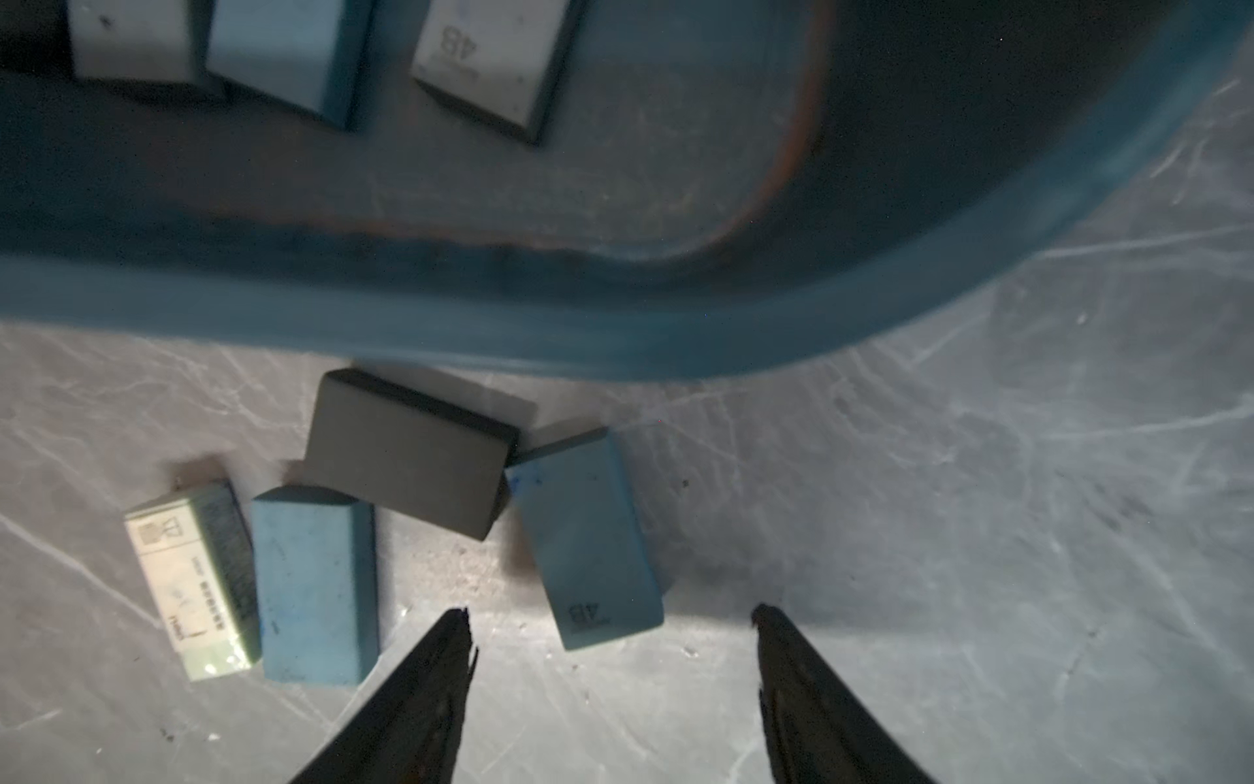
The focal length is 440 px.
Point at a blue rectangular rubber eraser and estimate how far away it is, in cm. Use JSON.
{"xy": [583, 536], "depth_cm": 9.9}
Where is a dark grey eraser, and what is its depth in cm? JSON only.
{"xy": [407, 455], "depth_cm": 10.0}
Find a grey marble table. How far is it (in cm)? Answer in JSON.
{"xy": [951, 543], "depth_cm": 10.5}
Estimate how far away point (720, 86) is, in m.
0.091
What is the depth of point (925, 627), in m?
0.108
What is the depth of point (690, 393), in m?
0.104
